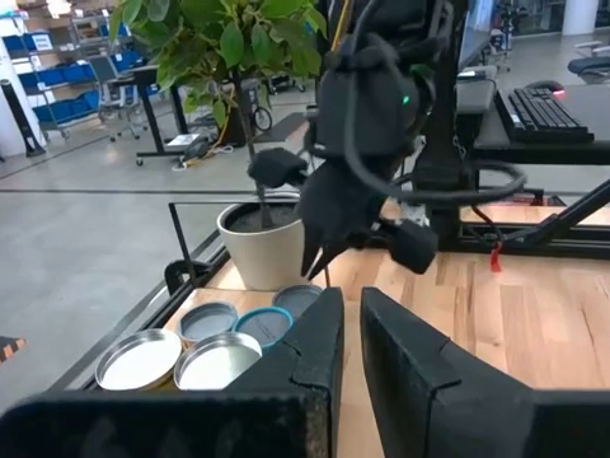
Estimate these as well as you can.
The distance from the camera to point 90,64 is 5.547 meters.
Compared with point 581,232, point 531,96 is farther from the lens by 0.555 meters.
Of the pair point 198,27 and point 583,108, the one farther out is point 583,108.
